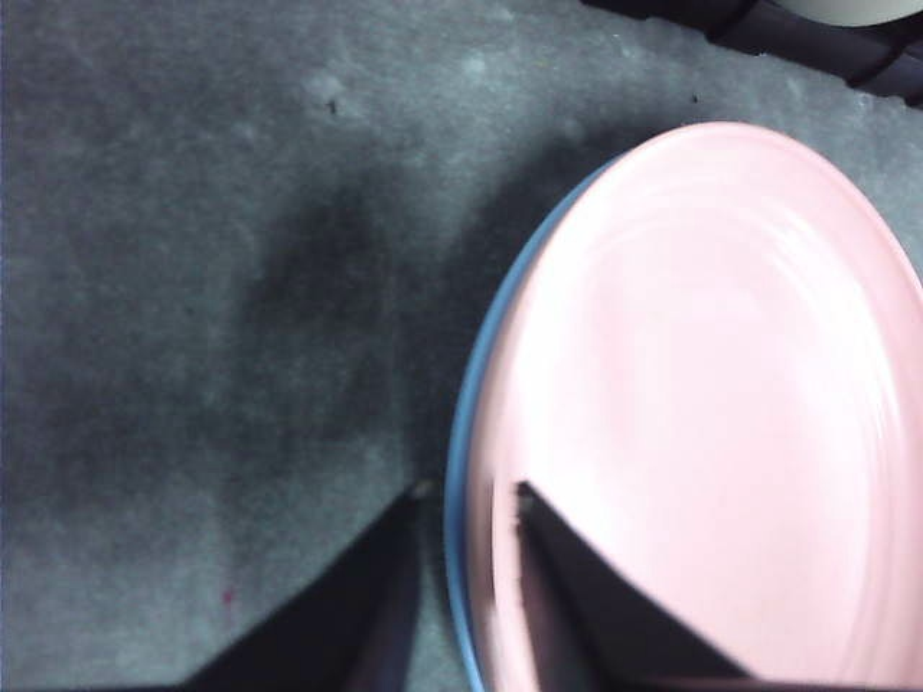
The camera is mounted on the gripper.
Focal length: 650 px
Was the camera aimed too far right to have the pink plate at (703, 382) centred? no
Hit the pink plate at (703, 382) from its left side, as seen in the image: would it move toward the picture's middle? no
